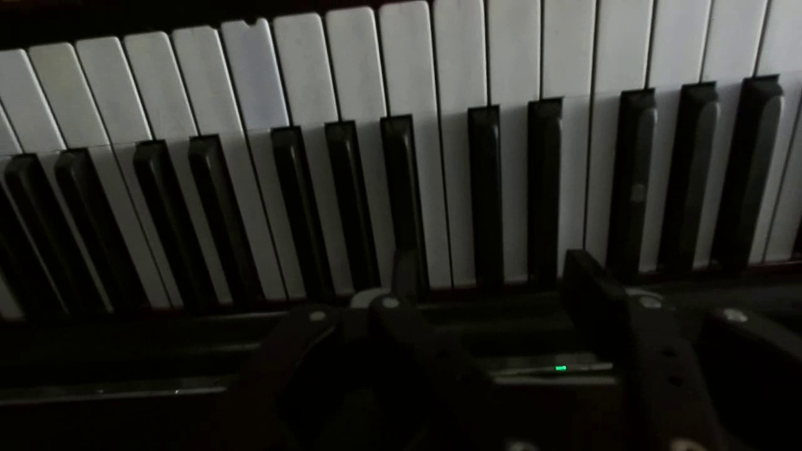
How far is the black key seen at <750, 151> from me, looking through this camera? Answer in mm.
210 millimetres
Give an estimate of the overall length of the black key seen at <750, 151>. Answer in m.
0.095 metres
